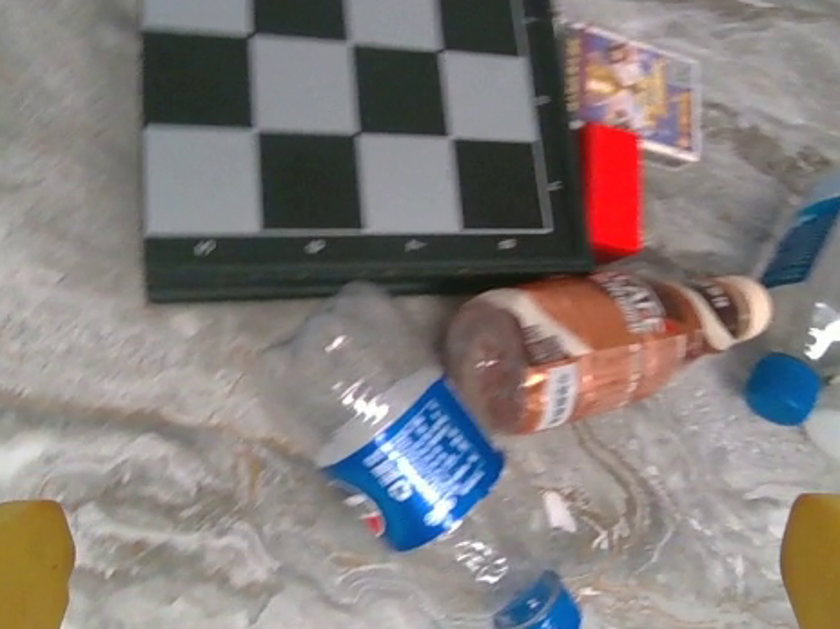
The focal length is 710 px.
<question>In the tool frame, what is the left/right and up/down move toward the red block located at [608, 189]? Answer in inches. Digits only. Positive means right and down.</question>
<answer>3.4, 1.4</answer>
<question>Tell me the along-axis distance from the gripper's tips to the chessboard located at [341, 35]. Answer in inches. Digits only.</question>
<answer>9.2</answer>
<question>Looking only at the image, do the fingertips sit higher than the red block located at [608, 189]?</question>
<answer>no</answer>
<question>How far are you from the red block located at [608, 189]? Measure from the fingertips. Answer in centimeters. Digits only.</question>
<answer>26.2</answer>
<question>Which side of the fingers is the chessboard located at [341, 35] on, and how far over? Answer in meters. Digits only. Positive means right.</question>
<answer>-0.033</answer>
